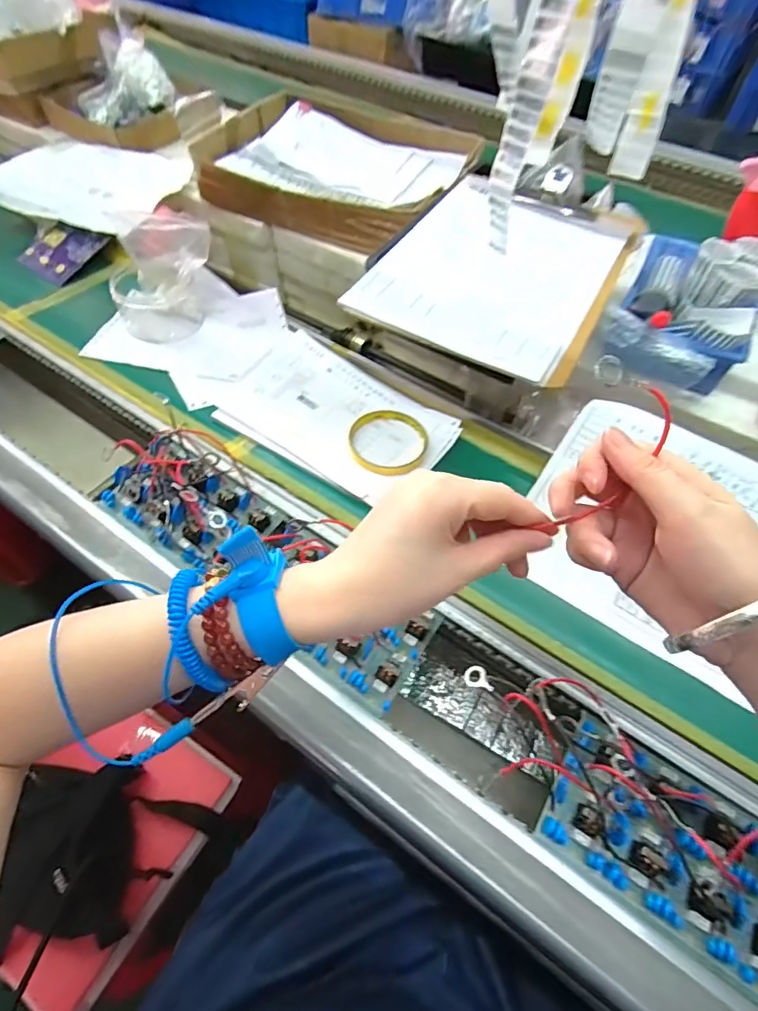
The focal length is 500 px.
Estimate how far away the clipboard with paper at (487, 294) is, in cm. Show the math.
Edge pixels: (375, 261), (587, 343)
Physical size ≈ 24.2 cm
Size in the image = sqrt((587 - 375)^2 + (343 - 261)^2) = 227 px
Depth = focal length * physical size / size in the image = 500 * 24.2 / 227 = 53.3 cm
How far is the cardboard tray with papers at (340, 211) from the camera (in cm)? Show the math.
Edge pixels: (204, 133), (437, 200)
Physical size ≈ 35.7 cm
Size in the image = sqrt((437 - 204)^2 + (200 - 133)^2) = 242 px
Depth = focal length * physical size / size in the image = 500 * 35.7 / 242 = 73.8 cm
